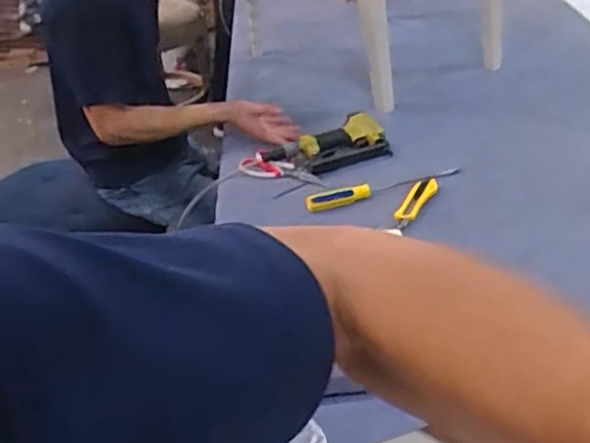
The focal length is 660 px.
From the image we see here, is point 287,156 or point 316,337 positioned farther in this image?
point 287,156

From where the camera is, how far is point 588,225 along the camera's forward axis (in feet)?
3.781

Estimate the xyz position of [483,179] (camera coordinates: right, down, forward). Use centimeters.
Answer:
(35.6, -7.9, 122.7)

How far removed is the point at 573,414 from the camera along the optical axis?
9.13 inches

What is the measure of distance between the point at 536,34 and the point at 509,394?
1.940 meters

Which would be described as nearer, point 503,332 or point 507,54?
point 503,332

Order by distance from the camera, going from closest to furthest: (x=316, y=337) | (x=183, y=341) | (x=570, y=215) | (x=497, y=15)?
(x=183, y=341) < (x=316, y=337) < (x=570, y=215) < (x=497, y=15)

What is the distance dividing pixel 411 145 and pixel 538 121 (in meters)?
0.267

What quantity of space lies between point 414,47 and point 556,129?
770 mm

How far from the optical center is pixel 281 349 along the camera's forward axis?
26.4cm

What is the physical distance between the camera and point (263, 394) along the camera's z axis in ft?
0.867

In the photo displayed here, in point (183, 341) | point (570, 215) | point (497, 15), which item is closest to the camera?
point (183, 341)

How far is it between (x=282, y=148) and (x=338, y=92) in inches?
14.33

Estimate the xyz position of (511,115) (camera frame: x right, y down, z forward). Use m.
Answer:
(0.440, -0.216, 1.314)

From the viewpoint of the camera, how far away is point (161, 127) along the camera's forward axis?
145.6cm

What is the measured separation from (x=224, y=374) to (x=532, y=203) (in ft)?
3.415

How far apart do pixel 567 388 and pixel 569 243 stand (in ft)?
3.292

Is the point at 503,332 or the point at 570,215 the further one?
the point at 570,215

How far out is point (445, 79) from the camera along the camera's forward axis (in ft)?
5.568

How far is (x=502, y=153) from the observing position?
1.231m

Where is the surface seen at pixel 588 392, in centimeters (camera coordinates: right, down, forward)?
(10.7, 6.2, 23.3)

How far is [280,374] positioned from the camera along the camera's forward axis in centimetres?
26.5

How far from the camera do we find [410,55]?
6.034 feet
